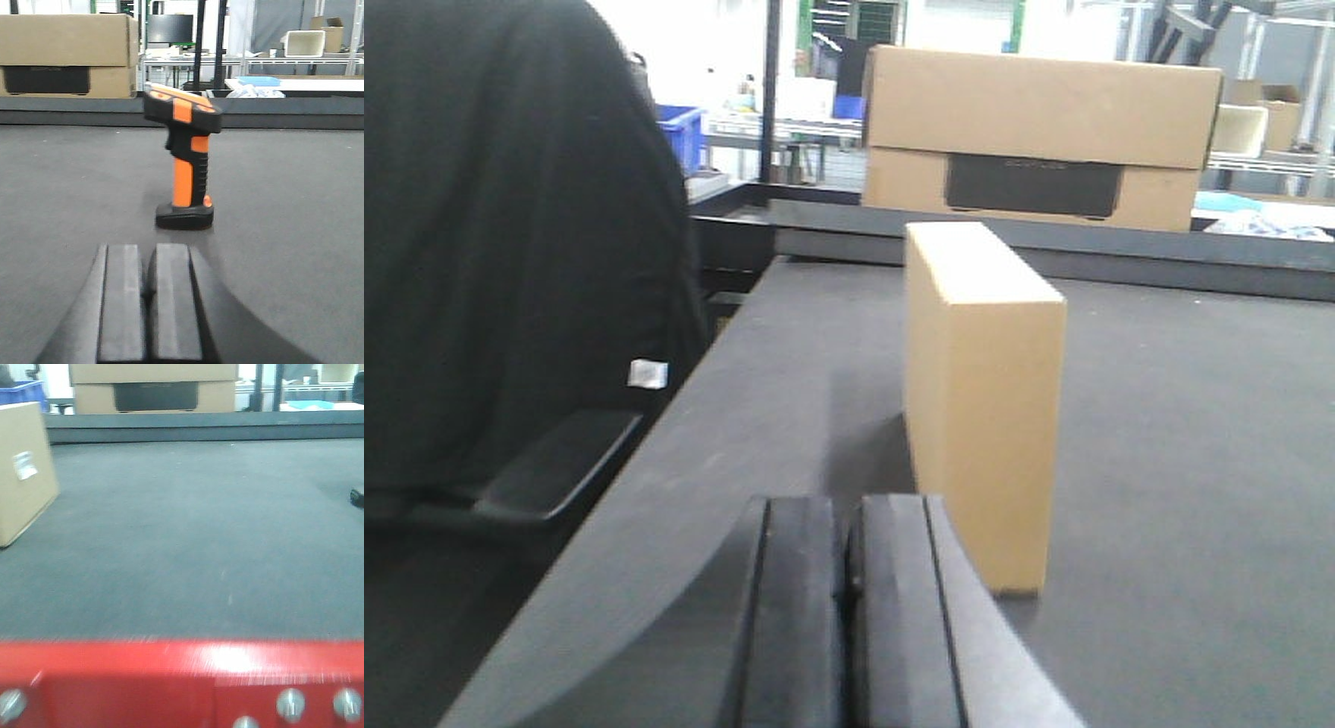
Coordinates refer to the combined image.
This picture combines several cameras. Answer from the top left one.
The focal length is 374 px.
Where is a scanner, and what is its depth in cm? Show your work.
Location: (183, 162)
Opposite edges: (182, 91), (182, 228)
Apparent span = 228 - 91 = 137 px
True span ≈ 17.5 cm
Distance = focal length · true span / apparent span = 374 · 17.5 / 137 = 47.8 cm
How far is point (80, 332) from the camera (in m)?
0.08
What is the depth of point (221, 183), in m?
0.65
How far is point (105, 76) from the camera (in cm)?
106.4
